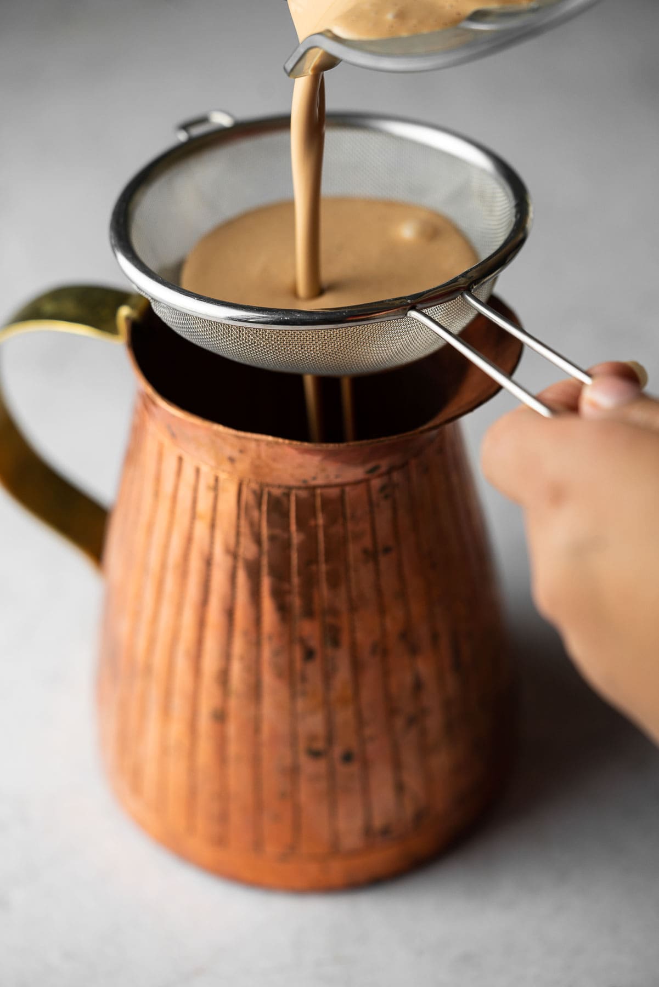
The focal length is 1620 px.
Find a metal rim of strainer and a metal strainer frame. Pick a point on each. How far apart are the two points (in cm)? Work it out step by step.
Metal rim of strainer: at (317, 315), depth ≈ 49.8 cm
Metal strainer frame: at (348, 320), depth ≈ 49.8 cm
Difference across the image ≈ 1.0 cm
Depth difference = 49.8 − 49.8 = 0.0 cm
Straight-line distance = √(difference across the image² + depth difference²) = √(1.0² + 0.0²) = 1.0 cm
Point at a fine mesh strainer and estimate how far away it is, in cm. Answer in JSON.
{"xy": [348, 170], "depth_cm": 61.3}
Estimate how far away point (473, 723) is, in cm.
61.4
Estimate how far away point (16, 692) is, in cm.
71.5
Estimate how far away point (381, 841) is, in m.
0.61
